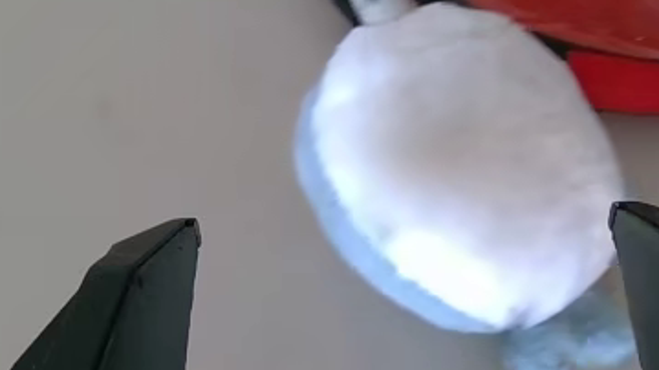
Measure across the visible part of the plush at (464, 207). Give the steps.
Real size ≈ 7.6 cm
Opposite edges: (401, 305), (561, 62)
Size in pixels = √((561 - 401)² + (305 - 62)²) = 291 px
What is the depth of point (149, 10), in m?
0.271
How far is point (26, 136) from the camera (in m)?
0.232
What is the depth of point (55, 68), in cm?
24.9
